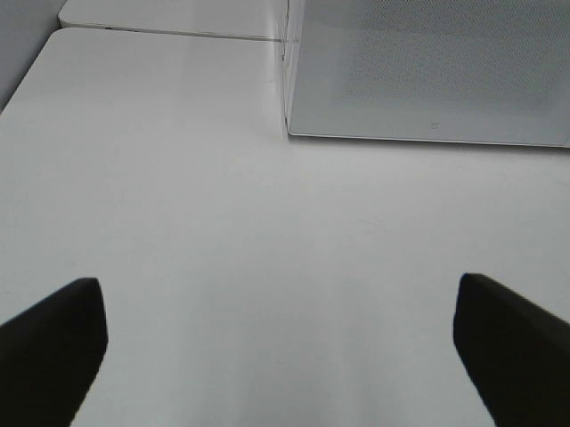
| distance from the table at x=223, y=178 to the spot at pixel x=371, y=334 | 22.3 centimeters. |
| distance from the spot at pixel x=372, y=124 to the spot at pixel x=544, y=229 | 20.6 centimeters. |
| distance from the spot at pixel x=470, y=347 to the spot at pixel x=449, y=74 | 38.8 centimeters. |
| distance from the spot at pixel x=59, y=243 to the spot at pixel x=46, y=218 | 3.6 centimeters. |
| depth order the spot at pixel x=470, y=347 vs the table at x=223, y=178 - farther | The table at x=223, y=178. |
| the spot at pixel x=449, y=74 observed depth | 44.6 centimeters. |
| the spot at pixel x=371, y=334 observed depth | 36.8 centimeters. |
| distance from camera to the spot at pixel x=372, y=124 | 49.5 centimeters. |
